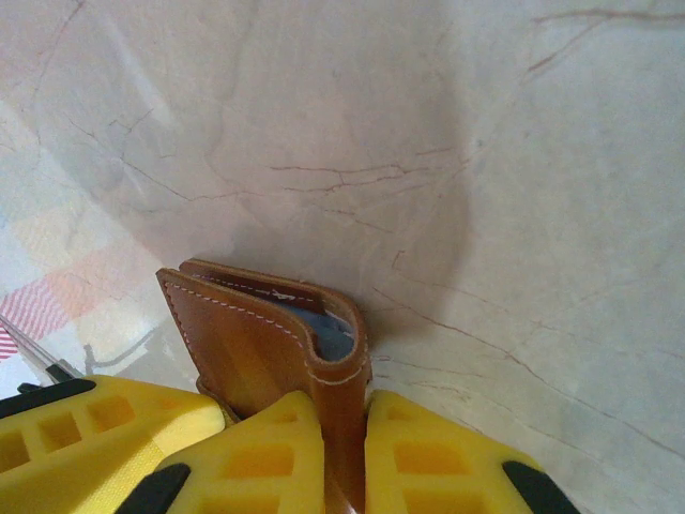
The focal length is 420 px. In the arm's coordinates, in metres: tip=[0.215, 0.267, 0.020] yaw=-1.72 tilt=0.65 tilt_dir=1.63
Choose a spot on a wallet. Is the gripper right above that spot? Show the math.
Wallet: pixel (264, 336)
Going straight down, the gripper lands at: (373, 382)
Error right in the image ~ -0.018 m
Error up in the image ~ 0.018 m
Image right, in the arm's axes = (cos(yaw), sin(yaw)) = (cos(-1.72), sin(-1.72)) = (-0.149, -0.989)
Image up, in the arm's axes = (-sin(yaw), cos(yaw)) = (0.989, -0.149)
Move = error right * image right + error up * image up = -0.018 * (-0.149, -0.989) + 0.018 * (0.989, -0.149) = (0.020, 0.015) m
Goal = tip + move = (0.215, 0.267) + (0.020, 0.015) = (0.235, 0.282) m
Distance to move = sqrt(0.020**2 + 0.015**2) = 0.025 m
Lined up (within 0.02 m)? 0.025 >= 0.02, so no
